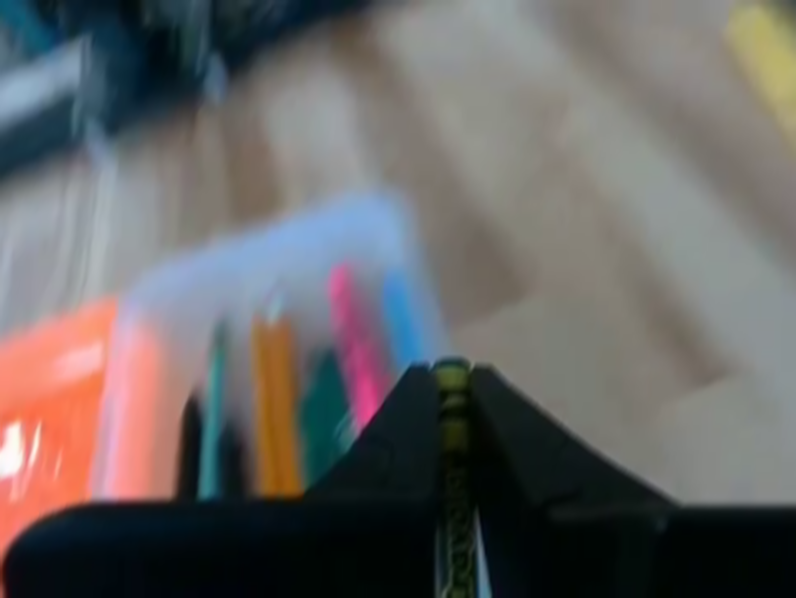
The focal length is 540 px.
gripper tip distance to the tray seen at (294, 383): 5.2 in
